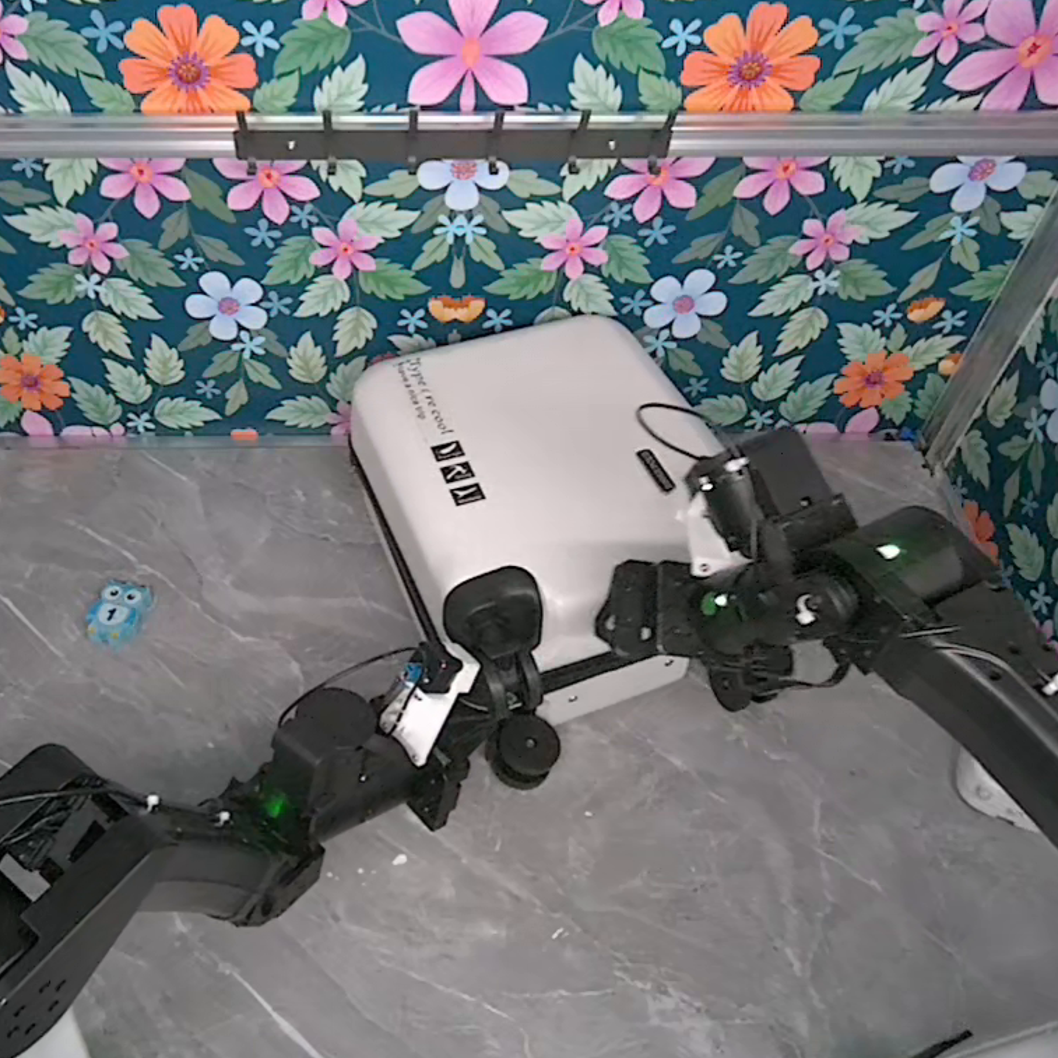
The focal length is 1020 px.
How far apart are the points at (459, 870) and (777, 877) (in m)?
0.28
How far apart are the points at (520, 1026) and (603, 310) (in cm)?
71.8
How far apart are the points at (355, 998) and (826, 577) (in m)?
0.53
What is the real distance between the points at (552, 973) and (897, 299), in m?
0.79
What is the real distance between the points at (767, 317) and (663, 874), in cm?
61.2
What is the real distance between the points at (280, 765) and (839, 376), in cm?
84.0
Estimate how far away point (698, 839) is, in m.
0.92
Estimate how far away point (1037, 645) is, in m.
0.50
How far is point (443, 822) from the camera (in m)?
0.80
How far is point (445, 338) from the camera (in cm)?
115.1
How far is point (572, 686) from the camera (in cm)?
90.5
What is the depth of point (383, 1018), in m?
0.82
